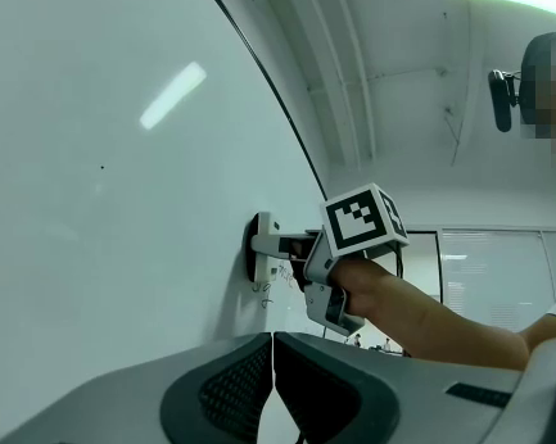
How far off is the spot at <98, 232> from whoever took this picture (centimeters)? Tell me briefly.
From the lens, the spot at <98, 232> is about 12.4 cm away.
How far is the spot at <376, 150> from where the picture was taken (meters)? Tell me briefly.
Measured from the camera, the spot at <376, 150> is 2.366 m away.
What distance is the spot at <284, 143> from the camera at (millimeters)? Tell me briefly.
The distance from the camera to the spot at <284, 143> is 437 mm.
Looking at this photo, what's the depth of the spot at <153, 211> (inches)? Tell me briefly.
The camera sees the spot at <153, 211> at a depth of 6.8 in.
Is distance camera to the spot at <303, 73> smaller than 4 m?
Yep
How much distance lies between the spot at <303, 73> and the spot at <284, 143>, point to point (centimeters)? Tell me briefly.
The spot at <284, 143> lies at a distance from the spot at <303, 73> of about 187.1 cm.
